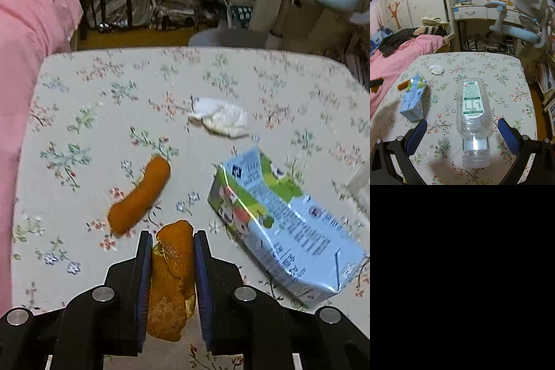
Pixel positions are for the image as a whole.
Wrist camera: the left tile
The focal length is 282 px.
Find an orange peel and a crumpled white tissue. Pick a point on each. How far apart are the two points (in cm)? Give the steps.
Orange peel: pixel (169, 278), depth ≈ 10.0 cm
Crumpled white tissue: pixel (220, 115), depth ≈ 27.8 cm
Gap in the image plane ≈ 10.9 cm
Depth gap = 27.8 − 10.0 = 17.8 cm
Distance = √(gap in the image plane² + depth gap²) = √(10.9² + 17.8²) = 20.9 cm
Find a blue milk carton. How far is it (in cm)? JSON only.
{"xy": [285, 229], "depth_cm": 18.2}
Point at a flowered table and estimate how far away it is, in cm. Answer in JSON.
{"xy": [285, 87], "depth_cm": 35.7}
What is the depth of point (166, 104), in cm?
29.9
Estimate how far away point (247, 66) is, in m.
0.372
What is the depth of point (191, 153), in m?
0.261
